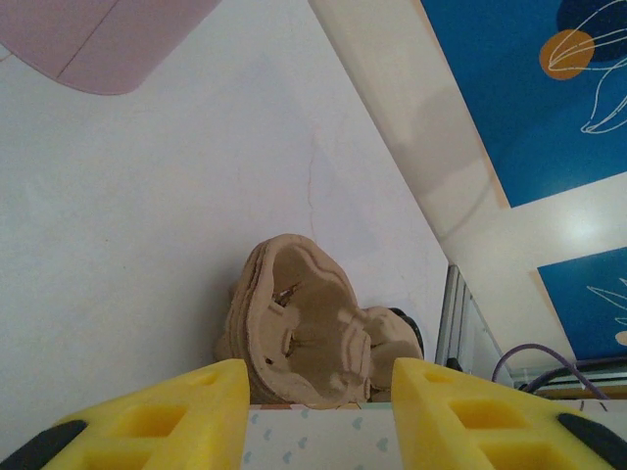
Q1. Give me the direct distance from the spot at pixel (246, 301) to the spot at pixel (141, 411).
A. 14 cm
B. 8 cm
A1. A

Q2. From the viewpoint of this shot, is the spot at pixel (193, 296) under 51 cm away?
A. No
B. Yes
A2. B

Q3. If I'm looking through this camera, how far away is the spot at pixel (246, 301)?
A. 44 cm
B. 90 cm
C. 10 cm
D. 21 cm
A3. D

